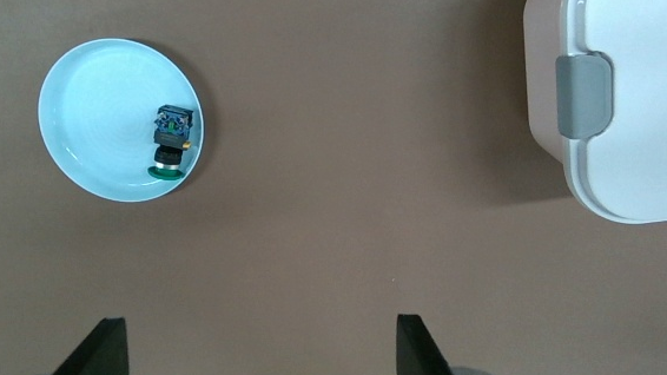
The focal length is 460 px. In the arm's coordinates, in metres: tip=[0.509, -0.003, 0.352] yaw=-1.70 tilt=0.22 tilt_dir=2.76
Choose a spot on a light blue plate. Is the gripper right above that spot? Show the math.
Light blue plate: at (90, 135)
Going straight down, the gripper lands at: (301, 112)
Error right in the image ≈ -0.242 m
Error up in the image ≈ -0.023 m
Image right, in the arm's axes = (cos(yaw), sin(yaw)) = (cos(-1.70), sin(-1.70)) = (-0.129, -0.992)
Image up, in the arm's axes = (-sin(yaw), cos(yaw)) = (0.992, -0.129)
Move = error right × image right + error up × image up = -0.242 × (-0.129, -0.992) + (-0.023) × (0.992, -0.129) = (0.008, 0.243) m
Target = tip + move = (0.509, -0.003) + (0.008, 0.243) = (0.517, 0.240) m
Distance to move = √(0.008² + 0.243²) = 0.243 m
Lined up (within 0.02 m)? 0.243 ≥ 0.02, so no
